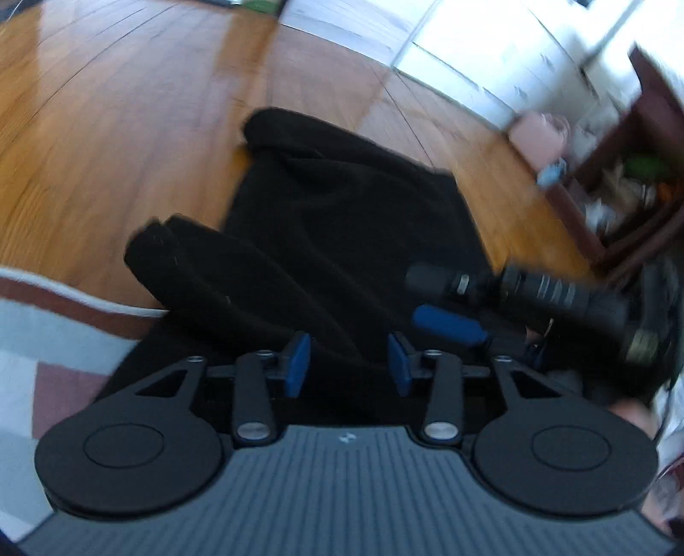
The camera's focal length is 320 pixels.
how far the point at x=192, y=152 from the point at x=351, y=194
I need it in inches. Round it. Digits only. 8
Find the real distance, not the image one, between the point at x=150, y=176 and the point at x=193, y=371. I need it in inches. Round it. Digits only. 12
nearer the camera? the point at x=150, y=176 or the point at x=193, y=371 point at x=193, y=371
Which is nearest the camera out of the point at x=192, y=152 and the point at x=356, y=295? point at x=356, y=295
